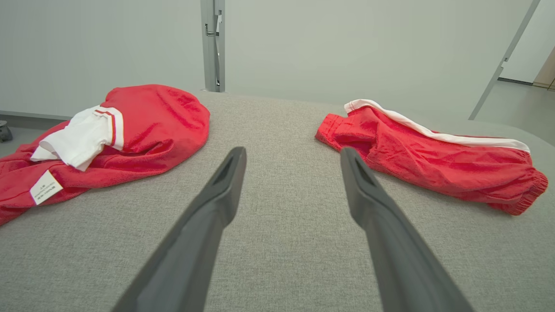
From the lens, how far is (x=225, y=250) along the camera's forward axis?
222 mm

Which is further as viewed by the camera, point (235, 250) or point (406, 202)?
point (406, 202)

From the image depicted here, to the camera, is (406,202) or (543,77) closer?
(406,202)

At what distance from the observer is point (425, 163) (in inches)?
10.97

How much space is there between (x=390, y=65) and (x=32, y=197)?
2.785ft

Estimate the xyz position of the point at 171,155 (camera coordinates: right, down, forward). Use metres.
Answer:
(-0.121, -0.001, 0.272)

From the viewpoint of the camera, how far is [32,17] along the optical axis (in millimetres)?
630

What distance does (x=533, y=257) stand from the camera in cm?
24.2

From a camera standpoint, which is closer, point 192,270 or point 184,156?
point 192,270

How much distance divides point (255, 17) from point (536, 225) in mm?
729

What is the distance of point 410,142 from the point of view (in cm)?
34.4

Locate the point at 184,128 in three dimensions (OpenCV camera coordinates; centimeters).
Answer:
(-12.2, -3.6, 31.3)

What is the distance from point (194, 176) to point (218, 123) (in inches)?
4.78

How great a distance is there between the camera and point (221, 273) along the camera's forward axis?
209mm

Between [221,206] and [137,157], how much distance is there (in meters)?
0.227

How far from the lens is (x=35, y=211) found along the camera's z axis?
0.232 metres

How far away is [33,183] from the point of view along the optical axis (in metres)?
0.234
